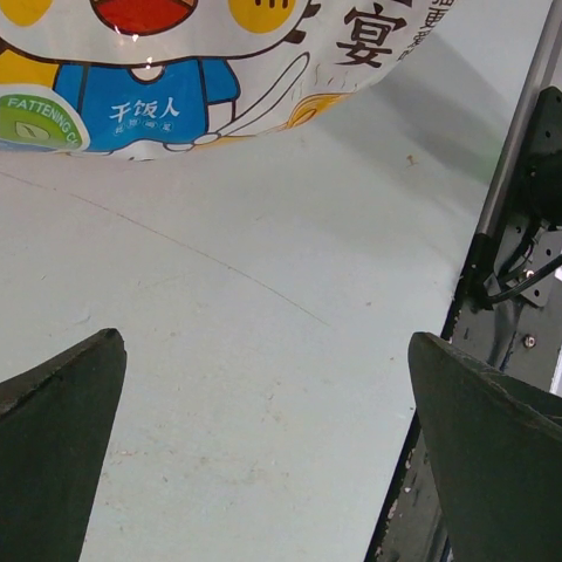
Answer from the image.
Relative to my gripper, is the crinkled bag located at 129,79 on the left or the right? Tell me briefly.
Left, as far as I can tell.
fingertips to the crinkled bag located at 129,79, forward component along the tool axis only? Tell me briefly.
3 inches or so.
